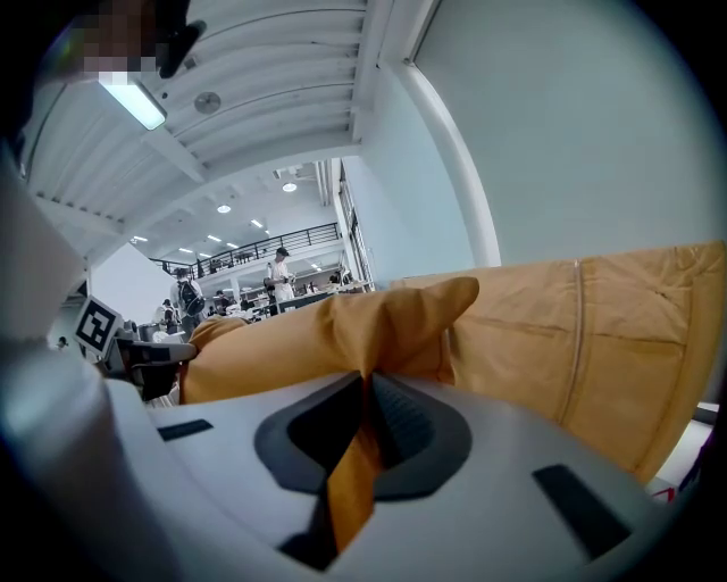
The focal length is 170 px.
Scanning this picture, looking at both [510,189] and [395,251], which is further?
[395,251]

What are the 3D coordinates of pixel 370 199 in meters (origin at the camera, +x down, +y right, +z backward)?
(-1.070, 0.065, -1.996)

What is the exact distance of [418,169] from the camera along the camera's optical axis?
3.000ft

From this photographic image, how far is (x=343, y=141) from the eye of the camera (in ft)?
5.49

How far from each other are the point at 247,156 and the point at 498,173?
7.916ft

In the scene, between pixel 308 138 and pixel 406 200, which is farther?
pixel 308 138

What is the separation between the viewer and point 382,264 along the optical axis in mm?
2233

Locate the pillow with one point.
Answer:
(398,323)

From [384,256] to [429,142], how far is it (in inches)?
55.16

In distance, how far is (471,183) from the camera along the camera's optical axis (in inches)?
28.35

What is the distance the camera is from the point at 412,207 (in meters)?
1.12

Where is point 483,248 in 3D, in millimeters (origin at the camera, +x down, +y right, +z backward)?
(-180, 568, -724)

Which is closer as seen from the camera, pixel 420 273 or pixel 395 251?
pixel 420 273

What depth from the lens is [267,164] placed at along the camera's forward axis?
1.58 m

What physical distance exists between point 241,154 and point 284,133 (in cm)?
57.5

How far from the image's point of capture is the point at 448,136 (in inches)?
27.73

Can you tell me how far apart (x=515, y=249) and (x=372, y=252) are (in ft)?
6.91

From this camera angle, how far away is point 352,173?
2475 millimetres
